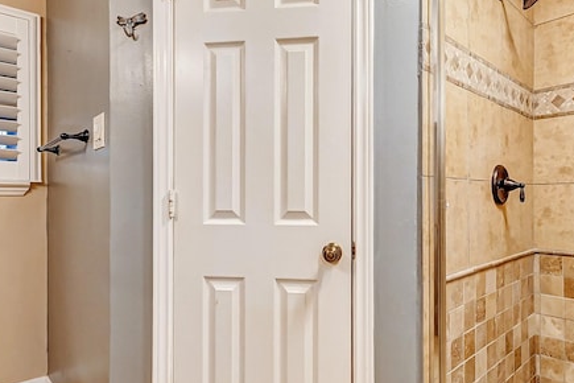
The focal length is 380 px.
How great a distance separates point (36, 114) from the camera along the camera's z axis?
7.33 feet

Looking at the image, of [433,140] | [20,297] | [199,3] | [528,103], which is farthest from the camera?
[20,297]

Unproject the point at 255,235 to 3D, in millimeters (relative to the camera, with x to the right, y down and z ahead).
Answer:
(-97, 142, 1229)

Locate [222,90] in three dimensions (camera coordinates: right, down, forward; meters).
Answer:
(-0.21, -0.33, 1.27)

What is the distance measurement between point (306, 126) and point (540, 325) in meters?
1.45

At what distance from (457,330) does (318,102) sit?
878 millimetres

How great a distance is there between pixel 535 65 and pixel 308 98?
1173mm

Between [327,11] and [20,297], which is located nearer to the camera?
[327,11]

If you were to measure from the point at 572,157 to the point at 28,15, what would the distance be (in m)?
2.85

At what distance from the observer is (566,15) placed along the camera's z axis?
1.57m

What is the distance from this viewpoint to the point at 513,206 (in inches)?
59.4

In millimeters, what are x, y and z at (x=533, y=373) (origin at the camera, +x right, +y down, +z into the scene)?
(1124, 825, 1631)

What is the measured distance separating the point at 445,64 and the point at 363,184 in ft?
1.49

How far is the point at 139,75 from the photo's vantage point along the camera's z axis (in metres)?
1.35

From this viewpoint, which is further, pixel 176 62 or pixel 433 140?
pixel 176 62

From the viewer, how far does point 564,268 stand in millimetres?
1589

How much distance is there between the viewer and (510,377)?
1476 millimetres

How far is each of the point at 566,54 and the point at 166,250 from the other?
1830mm

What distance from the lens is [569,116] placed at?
156 centimetres

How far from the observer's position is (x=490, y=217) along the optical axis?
1376 millimetres

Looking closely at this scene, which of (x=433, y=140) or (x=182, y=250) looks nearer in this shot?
(x=433, y=140)

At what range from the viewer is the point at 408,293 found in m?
1.10

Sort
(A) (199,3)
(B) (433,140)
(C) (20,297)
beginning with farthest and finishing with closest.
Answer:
(C) (20,297) > (A) (199,3) > (B) (433,140)
